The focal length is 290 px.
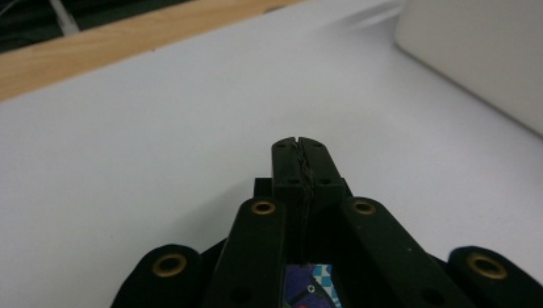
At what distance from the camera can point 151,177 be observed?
162 mm

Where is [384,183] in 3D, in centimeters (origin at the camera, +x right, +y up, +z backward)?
(6.6, -1.7, -16.7)

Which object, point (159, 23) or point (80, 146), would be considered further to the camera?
point (159, 23)

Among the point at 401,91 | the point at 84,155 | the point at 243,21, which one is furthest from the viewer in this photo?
the point at 243,21

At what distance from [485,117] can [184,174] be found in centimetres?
21.2

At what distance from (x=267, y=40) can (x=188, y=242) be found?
0.184 metres

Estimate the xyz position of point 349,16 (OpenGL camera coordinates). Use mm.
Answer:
(77, 136, -281)

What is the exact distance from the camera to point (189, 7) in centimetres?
31.0

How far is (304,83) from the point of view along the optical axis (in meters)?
0.217

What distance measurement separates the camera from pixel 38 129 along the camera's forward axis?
0.582ft

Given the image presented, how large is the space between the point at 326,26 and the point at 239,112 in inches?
5.39

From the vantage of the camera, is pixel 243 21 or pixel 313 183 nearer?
pixel 313 183

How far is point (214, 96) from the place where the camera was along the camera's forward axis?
0.203m

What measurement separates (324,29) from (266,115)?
124 mm

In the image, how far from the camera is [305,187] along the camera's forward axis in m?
0.075

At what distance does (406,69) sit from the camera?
0.234 metres

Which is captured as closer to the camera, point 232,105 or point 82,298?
point 82,298

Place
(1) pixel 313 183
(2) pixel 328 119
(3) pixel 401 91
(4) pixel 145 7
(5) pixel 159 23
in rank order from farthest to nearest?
(4) pixel 145 7 > (5) pixel 159 23 > (3) pixel 401 91 > (2) pixel 328 119 > (1) pixel 313 183

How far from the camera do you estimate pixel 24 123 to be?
0.180 metres

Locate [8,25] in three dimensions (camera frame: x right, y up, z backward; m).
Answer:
(-1.207, 0.589, -1.295)

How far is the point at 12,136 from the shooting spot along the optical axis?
0.570 feet

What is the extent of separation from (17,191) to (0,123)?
6.0cm

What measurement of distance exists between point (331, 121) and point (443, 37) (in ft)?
0.359
